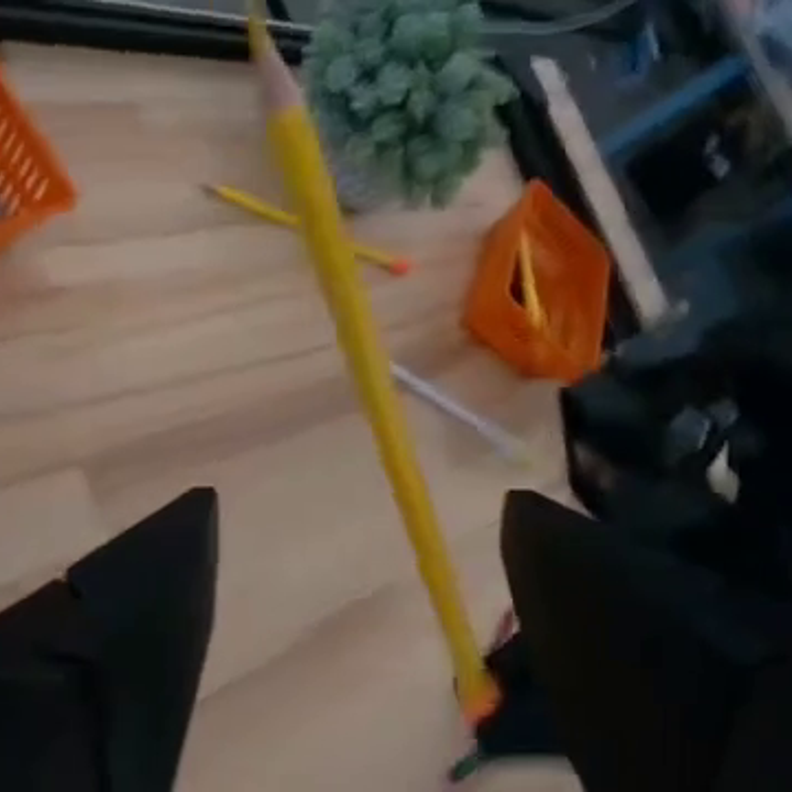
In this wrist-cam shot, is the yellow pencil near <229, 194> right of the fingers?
No.

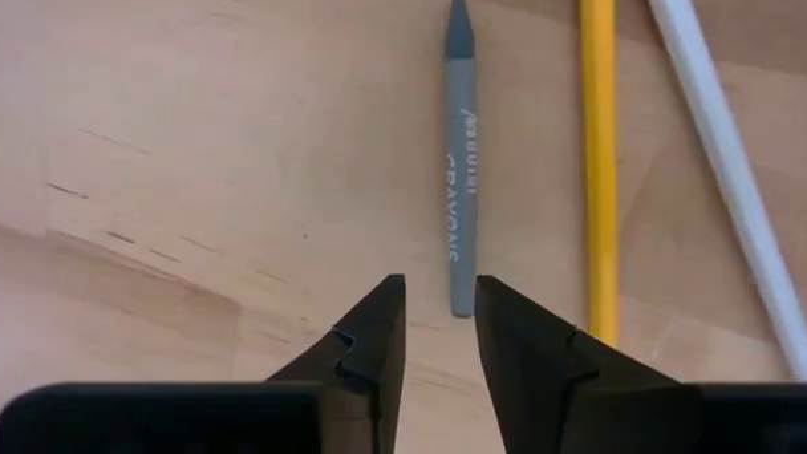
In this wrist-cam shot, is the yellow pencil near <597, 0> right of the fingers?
Yes.

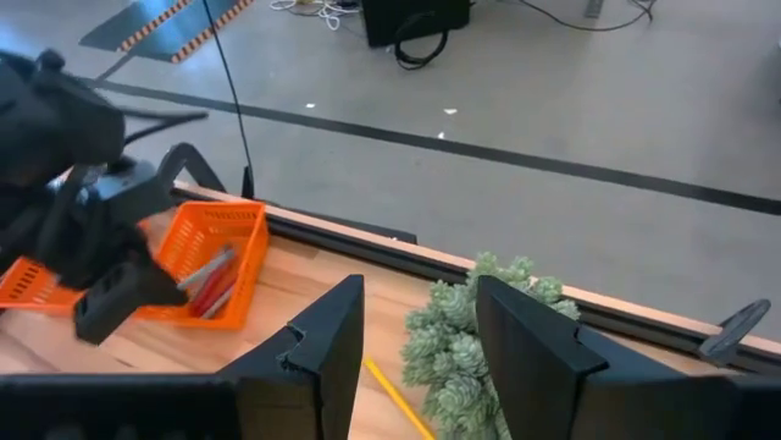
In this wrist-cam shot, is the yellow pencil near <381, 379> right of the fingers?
No.

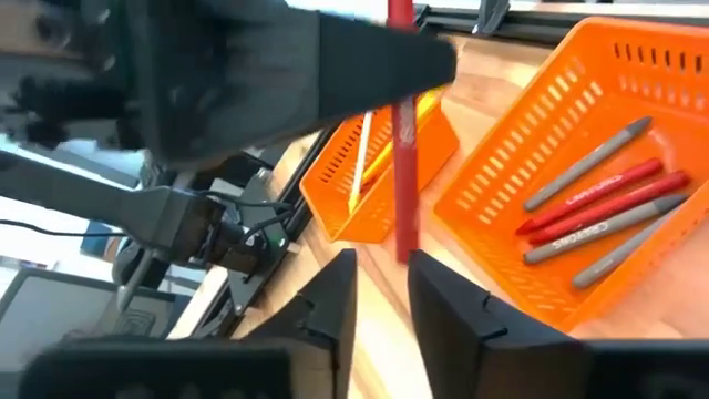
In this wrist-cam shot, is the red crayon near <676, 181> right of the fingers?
Yes.

